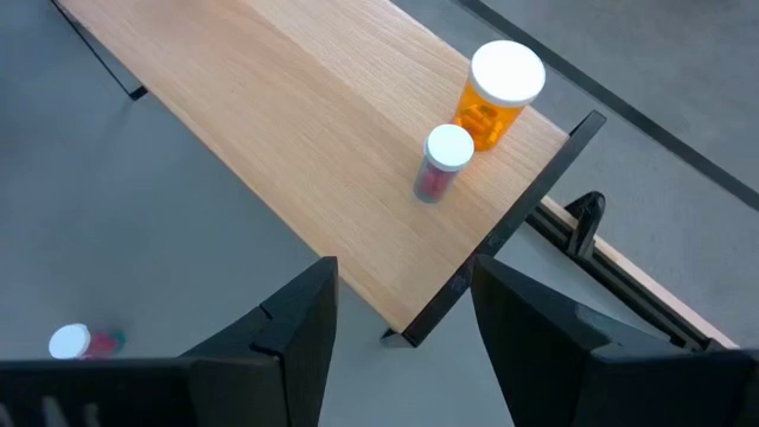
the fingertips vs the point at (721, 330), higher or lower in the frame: higher
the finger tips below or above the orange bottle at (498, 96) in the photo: below
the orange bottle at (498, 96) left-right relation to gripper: right
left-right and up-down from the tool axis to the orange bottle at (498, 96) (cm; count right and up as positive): [5.9, 4.0]
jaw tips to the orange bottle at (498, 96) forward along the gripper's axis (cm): 13.4
